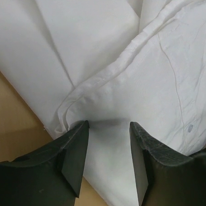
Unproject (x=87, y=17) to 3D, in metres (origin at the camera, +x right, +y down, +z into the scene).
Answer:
(-0.012, -0.066, 0.138)

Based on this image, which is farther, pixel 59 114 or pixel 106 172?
pixel 106 172

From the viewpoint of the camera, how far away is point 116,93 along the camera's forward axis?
0.152 m

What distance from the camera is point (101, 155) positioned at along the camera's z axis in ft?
0.536

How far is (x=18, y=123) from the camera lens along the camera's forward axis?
0.125m

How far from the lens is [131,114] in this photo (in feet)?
0.548

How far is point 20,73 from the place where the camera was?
12.1cm

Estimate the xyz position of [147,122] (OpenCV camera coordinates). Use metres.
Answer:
(0.046, 0.020, 0.182)

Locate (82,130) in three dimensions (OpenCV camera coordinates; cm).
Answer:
(-1.4, 1.9, 12.5)

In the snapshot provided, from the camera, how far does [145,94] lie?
172mm

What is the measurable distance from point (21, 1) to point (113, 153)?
13.8 centimetres

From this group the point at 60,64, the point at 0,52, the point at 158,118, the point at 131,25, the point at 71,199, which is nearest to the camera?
the point at 71,199

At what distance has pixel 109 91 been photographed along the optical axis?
14.9cm

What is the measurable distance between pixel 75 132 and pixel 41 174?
2.20 inches

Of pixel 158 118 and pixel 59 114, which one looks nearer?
pixel 59 114

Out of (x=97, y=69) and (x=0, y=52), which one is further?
(x=97, y=69)

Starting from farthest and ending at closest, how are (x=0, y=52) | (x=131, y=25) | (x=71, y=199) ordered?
(x=131, y=25)
(x=0, y=52)
(x=71, y=199)

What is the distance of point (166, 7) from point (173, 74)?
68mm

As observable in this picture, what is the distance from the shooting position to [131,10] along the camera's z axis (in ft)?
0.518

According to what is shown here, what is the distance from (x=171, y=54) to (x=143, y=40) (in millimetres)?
43

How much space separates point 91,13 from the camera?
13.9 cm

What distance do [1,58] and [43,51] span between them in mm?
26

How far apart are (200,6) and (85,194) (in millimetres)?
234
